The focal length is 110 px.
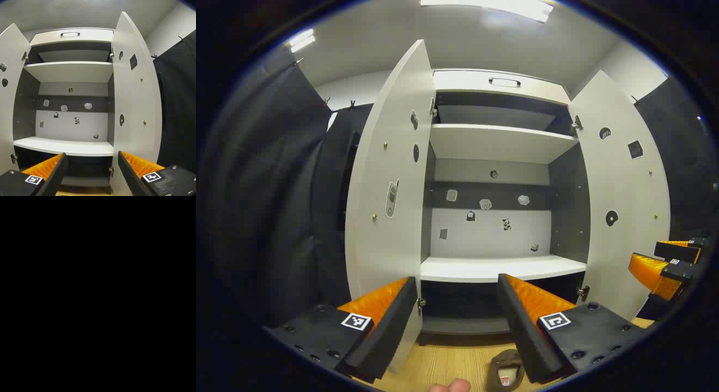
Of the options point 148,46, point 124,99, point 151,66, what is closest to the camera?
point 151,66

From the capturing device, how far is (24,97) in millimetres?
478

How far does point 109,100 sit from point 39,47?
58.7 centimetres

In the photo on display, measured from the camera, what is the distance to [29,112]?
0.541 metres

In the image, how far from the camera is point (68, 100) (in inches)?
26.93

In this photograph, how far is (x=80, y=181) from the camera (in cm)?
35.8

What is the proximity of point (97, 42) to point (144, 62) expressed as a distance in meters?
0.420

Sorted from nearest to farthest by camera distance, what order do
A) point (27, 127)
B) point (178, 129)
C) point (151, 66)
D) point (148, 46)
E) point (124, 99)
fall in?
point (151, 66) → point (124, 99) → point (27, 127) → point (178, 129) → point (148, 46)

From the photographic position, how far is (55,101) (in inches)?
26.42

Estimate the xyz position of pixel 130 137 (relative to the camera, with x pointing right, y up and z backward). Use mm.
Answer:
(84, -112, -238)

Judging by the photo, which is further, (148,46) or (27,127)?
(148,46)

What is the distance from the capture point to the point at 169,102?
837mm

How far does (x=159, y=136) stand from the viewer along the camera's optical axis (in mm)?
143

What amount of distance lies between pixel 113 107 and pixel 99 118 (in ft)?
0.569

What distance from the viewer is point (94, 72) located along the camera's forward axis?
56.8 centimetres

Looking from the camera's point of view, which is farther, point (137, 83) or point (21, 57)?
point (21, 57)

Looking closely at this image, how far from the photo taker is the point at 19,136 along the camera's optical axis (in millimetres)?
407

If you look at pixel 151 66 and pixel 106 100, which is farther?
pixel 106 100

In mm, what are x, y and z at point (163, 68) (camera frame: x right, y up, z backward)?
(751, 395, -977)

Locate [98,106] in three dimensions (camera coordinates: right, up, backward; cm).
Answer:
(0.2, -6.1, -69.9)

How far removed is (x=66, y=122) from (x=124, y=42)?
606 millimetres

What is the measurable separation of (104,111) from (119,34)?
52.8 cm

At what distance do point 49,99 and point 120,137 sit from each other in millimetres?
558
